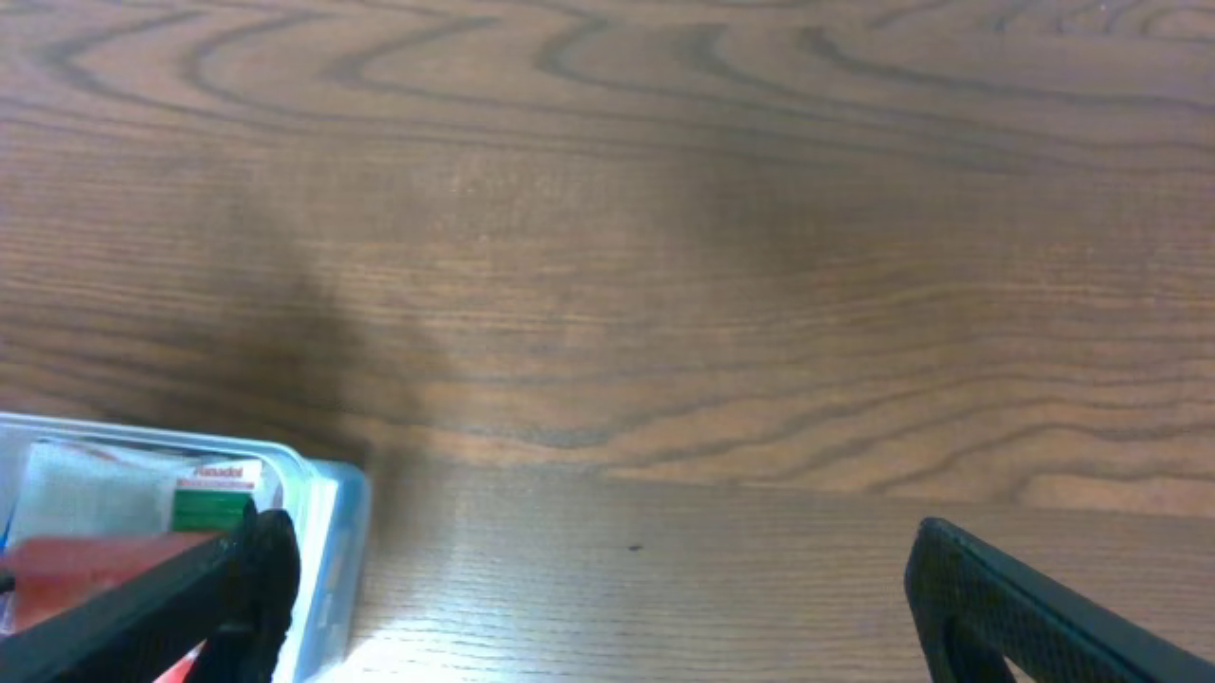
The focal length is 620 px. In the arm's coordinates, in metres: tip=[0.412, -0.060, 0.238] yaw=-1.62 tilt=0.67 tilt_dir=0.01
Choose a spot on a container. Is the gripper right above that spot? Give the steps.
Container: pixel (327, 494)
Spot straight below the gripper: (626, 513)
Gap right in the picture ≈ -0.151 m
Gap up in the picture ≈ 0.010 m
Picture right, in the arm's axes = (cos(yaw), sin(yaw)) = (cos(-1.62), sin(-1.62)) = (-0.049, -0.999)
Picture up, in the arm's axes = (-sin(yaw), cos(yaw)) = (0.999, -0.049)
Move = gap right * picture right + gap up * picture up = -0.151 * (-0.049, -0.999) + 0.010 * (0.999, -0.049) = (0.017, 0.150) m
Target = tip + move = (0.412, -0.060) + (0.017, 0.150) = (0.429, 0.090) m
Length of the move = sqrt(0.017^2 + 0.150^2) = 0.151 m
Lined up (within 0.02 m)? 0.151 >= 0.02, so no
